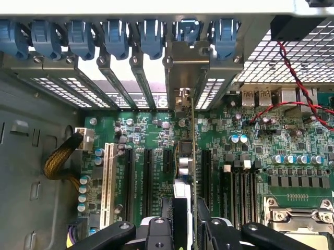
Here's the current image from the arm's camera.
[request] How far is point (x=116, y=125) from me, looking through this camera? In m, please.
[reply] 0.232 metres.
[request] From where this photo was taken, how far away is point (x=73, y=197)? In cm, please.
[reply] 22.2 centimetres.
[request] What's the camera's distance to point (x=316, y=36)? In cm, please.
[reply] 12.2 centimetres.
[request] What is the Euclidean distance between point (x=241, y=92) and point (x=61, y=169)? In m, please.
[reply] 0.194 metres.
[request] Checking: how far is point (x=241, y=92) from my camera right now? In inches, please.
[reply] 8.5 inches.
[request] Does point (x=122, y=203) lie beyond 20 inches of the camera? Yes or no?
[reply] No.
